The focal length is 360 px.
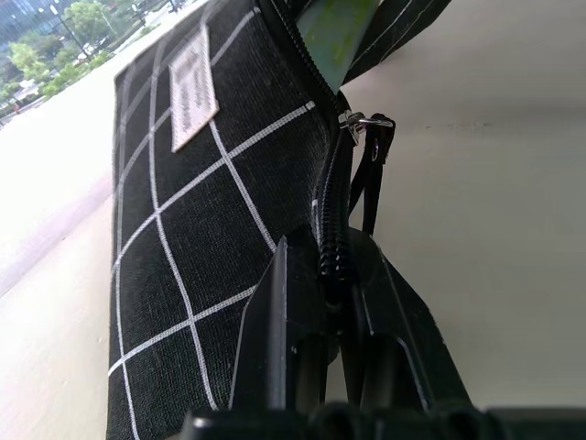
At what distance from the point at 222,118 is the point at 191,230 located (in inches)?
1.56

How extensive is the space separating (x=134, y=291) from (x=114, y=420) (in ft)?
0.147

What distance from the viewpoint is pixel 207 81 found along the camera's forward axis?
0.436ft

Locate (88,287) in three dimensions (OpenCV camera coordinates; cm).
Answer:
(-11.5, 3.7, 20.3)

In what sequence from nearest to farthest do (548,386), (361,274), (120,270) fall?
(361,274), (548,386), (120,270)

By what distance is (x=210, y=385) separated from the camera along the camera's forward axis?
0.335 ft

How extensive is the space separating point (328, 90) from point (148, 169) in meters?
0.084

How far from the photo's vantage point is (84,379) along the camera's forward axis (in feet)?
0.517

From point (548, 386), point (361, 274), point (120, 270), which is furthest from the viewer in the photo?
point (120, 270)

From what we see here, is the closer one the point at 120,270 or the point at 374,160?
the point at 374,160

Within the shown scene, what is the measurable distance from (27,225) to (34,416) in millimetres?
184

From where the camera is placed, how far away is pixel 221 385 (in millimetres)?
99

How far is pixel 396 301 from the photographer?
0.066 metres

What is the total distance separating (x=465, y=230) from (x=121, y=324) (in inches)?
5.57

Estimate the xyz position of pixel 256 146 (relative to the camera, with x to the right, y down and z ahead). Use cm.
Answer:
(-1.1, -2.4, 11.4)

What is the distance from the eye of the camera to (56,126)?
42.3 centimetres

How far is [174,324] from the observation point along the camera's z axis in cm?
11.7

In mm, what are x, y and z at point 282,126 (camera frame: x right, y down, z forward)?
(-3, -29, 110)

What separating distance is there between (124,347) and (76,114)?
0.391 m

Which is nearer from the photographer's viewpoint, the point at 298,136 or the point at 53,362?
the point at 298,136

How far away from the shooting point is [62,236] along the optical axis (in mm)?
252

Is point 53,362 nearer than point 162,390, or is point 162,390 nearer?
point 162,390

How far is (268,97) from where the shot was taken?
4.36 inches
